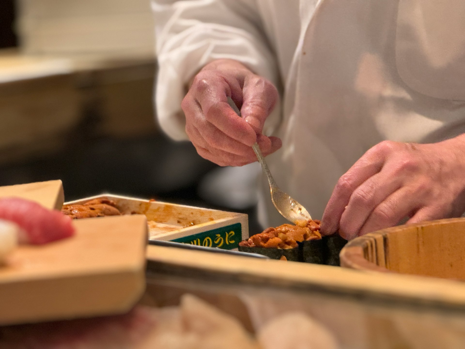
Length of the uni gunkan sushi at pixel <287, 242>? Round it. Spell it out.
six centimetres

Next: the nori seaweed wrap at pixel <274, 252> or the wooden uni tray, which is closer to the camera?
the nori seaweed wrap

What's the distance from my viewpoint to the uni gunkan sushi at pixel <287, 242>? Round it. Spell it out.
fifty-five centimetres

Quick one: depth of the spoon handle at pixel <255, 149>? Round it. Spell it out.
sixty-five centimetres

Along whichever side is longest, how long is the wooden uni tray? Round it. Spell it out.
fifteen centimetres

